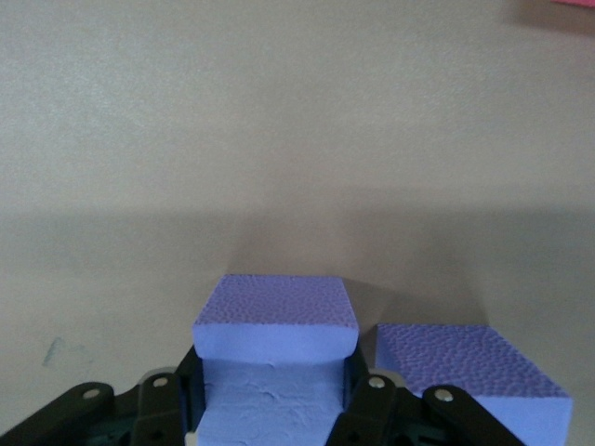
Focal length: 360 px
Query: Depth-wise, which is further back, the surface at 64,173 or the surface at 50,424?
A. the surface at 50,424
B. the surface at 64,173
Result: B
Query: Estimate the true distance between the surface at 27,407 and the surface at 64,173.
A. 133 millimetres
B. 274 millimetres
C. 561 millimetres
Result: A
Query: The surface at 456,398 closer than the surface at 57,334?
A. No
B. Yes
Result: B
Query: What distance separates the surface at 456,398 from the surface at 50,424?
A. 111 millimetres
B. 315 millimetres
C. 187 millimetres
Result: A
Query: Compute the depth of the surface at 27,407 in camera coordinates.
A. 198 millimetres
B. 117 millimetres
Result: A
